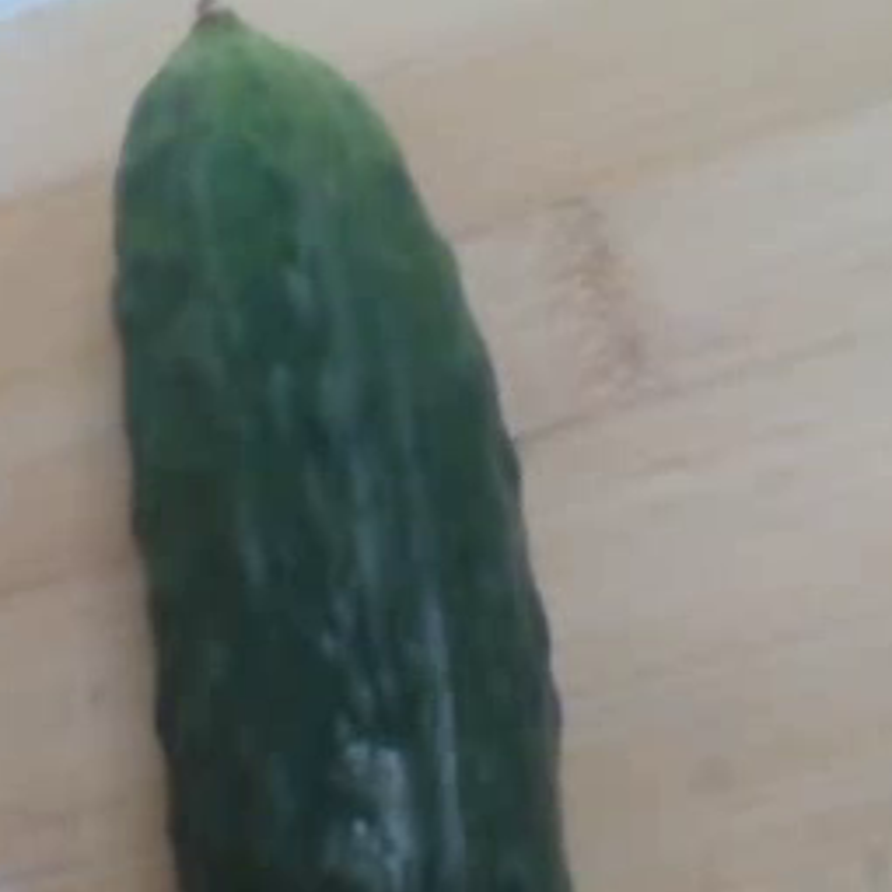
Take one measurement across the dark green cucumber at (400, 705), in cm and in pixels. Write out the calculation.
Actual size ≈ 3.7 cm
Endpoints: (164, 728), (550, 692)
Size in pixels = √((550 - 164)² + (728 - 692)²) = 388 px
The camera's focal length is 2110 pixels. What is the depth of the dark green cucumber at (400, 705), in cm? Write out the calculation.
Depth = focal length · actual size / size in pixels = 2110 · 3.7 / 388 = 20.1 cm
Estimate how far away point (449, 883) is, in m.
0.190
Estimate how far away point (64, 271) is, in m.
0.243
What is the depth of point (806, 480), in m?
0.216
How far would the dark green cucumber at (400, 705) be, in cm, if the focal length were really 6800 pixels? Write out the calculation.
Depth = focal length · actual size / size in pixels = 6800 · 3.7 / 388 = 64.8 cm
